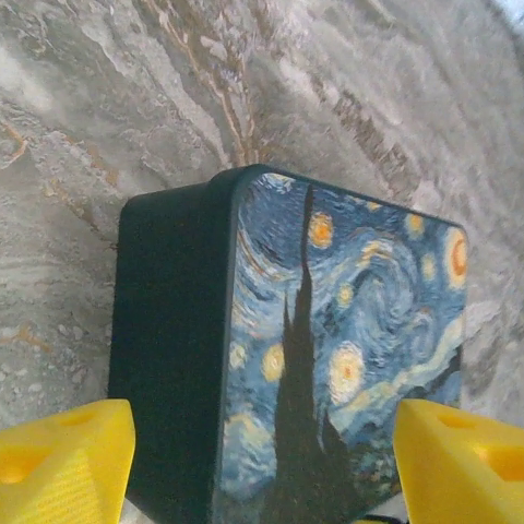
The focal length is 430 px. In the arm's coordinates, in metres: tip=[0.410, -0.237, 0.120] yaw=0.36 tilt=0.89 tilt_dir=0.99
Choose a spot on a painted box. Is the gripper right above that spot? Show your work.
Painted box: pixel (340, 328)
Going straight down, the gripper lands at: (78, 358)
Offset right in the image ≈ 0.066 m
Offset up in the image ≈ 0.013 m
Image right, in the arm's axes = (cos(yaw), sin(yaw)) = (cos(0.36), sin(0.36)) = (0.936, 0.352)
Image up, in the arm's axes = (-sin(yaw), cos(yaw)) = (-0.352, 0.936)
Move = offset right × image right + offset up × image up = 0.066 × (0.936, 0.352) + 0.013 × (-0.352, 0.936) = (0.057, 0.035) m
Goal = tip + move = (0.410, -0.237) + (0.057, 0.035) = (0.467, -0.202) m
Length of the move = √(0.057² + 0.035²) = 0.067 m
Lined up (within 0.02 m)? 0.067 ≥ 0.02, so no
